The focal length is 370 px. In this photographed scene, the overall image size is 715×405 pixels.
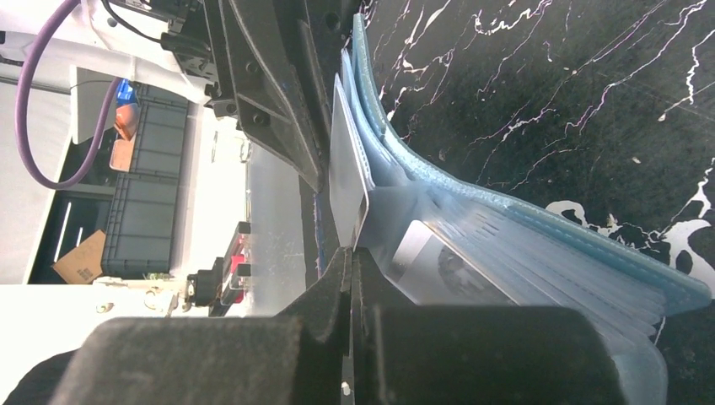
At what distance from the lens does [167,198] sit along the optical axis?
7.605 ft

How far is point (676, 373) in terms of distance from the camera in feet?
0.422

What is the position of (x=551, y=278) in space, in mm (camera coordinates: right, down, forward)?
(73, 28, 138)

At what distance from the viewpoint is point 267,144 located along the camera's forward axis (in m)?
0.203

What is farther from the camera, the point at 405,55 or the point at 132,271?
the point at 132,271

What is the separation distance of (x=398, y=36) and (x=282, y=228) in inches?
15.38

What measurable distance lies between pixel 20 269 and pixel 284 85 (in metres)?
2.815

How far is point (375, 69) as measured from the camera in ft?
1.216

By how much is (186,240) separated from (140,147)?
0.724 metres

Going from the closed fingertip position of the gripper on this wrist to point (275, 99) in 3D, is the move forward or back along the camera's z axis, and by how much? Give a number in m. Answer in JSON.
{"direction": "forward", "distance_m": 0.038}

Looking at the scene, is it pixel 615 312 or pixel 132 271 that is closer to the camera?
pixel 615 312

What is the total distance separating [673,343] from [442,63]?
21.5 centimetres

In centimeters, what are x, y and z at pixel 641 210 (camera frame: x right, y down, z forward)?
(11.2, 0.2, 14.3)

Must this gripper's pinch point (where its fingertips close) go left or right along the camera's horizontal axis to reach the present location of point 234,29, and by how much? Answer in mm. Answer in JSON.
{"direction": "left", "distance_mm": 58}

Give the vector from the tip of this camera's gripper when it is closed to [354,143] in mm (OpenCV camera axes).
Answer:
(0, -45, 4)

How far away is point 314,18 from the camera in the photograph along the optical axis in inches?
6.84

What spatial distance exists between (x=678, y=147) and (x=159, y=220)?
2495 mm

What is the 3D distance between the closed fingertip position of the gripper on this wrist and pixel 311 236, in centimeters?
34.5

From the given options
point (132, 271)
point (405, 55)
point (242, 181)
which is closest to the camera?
point (405, 55)

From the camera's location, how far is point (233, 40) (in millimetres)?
179

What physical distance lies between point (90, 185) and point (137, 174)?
0.372 meters

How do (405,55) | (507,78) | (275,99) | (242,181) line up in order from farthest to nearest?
(242,181), (405,55), (507,78), (275,99)

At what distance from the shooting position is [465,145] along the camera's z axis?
0.787 feet

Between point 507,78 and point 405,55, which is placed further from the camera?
point 405,55

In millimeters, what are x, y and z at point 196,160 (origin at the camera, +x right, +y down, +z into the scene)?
(-1118, -315, 2525)

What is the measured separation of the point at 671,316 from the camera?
5.17 inches

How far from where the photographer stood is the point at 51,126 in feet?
8.309
